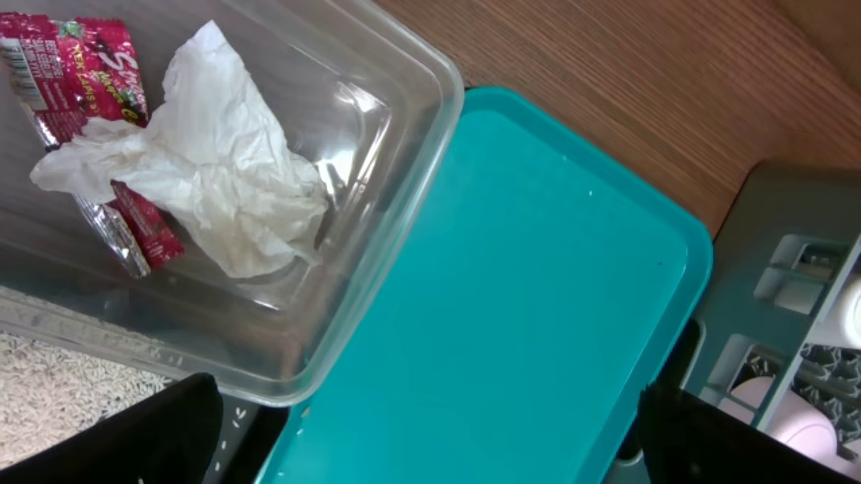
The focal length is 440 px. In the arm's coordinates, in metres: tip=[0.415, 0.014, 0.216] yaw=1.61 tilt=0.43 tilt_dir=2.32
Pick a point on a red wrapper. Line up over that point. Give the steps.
Red wrapper: pixel (70, 59)
Spot straight below the gripper: (324, 236)
Gap right in the picture ≈ -0.126 m
Gap up in the picture ≈ 0.100 m
Picture right, in the arm's axes = (cos(yaw), sin(yaw)) = (cos(1.61), sin(1.61)) = (-0.039, 0.999)
Picture up, in the arm's axes = (-sin(yaw), cos(yaw)) = (-0.999, -0.039)
Move = gap right × picture right + gap up × picture up = -0.126 × (-0.039, 0.999) + 0.100 × (-0.999, -0.039) = (-0.095, -0.130) m
Goal = tip + move = (0.415, 0.014) + (-0.095, -0.130) = (0.320, -0.116) m
Distance to move = √((-0.095)² + (-0.130)²) = 0.161 m
Lined up before moving (within 0.02 m)? 0.161 ≥ 0.02, so no
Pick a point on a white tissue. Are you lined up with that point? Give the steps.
White tissue: pixel (210, 163)
Spot straight below the gripper: (324, 236)
Gap right in the picture ≈ -0.064 m
Gap up in the picture ≈ 0.049 m
Picture right, in the arm's axes = (cos(yaw), sin(yaw)) = (cos(1.61), sin(1.61)) = (-0.039, 0.999)
Picture up, in the arm's axes = (-sin(yaw), cos(yaw)) = (-0.999, -0.039)
Move = gap right × picture right + gap up × picture up = -0.064 × (-0.039, 0.999) + 0.049 × (-0.999, -0.039) = (-0.046, -0.066) m
Goal = tip + move = (0.415, 0.014) + (-0.046, -0.066) = (0.369, -0.052) m
Distance to move = √((-0.046)² + (-0.066)²) = 0.080 m
Lined up (within 0.02 m)? 0.080 ≥ 0.02, so no
